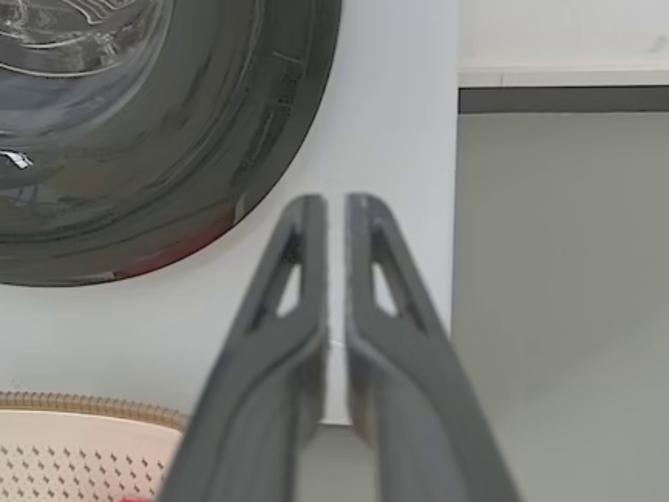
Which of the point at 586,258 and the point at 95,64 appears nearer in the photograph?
the point at 95,64

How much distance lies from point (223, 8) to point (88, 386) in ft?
1.39

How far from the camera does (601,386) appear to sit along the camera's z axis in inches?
29.77

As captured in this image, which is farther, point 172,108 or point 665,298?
point 665,298

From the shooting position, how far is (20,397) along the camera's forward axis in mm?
588

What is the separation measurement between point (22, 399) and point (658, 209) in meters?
0.75

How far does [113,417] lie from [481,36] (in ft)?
2.43

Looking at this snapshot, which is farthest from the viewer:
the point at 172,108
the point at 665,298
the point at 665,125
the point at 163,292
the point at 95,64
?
the point at 665,125

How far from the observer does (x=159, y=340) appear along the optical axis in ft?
2.13

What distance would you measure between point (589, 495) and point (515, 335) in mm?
185

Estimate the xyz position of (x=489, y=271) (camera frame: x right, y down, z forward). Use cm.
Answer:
(17.6, 2.2, 89.1)

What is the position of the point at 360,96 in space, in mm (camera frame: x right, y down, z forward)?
(15, -98, 475)

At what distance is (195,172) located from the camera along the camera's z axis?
1.545 feet

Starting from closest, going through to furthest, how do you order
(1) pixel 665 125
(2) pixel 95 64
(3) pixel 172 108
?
(3) pixel 172 108 → (2) pixel 95 64 → (1) pixel 665 125

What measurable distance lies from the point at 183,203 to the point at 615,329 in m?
0.52

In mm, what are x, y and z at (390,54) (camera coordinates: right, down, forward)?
(32, -119, 454)

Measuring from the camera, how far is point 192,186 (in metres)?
0.48

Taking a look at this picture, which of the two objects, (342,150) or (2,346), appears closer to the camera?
(342,150)

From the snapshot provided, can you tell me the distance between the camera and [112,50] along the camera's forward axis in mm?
532

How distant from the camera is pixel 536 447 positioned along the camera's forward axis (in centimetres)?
70.9

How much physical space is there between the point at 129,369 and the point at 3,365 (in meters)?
0.12

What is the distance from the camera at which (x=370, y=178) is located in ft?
1.69

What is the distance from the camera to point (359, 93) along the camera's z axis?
18.64 inches
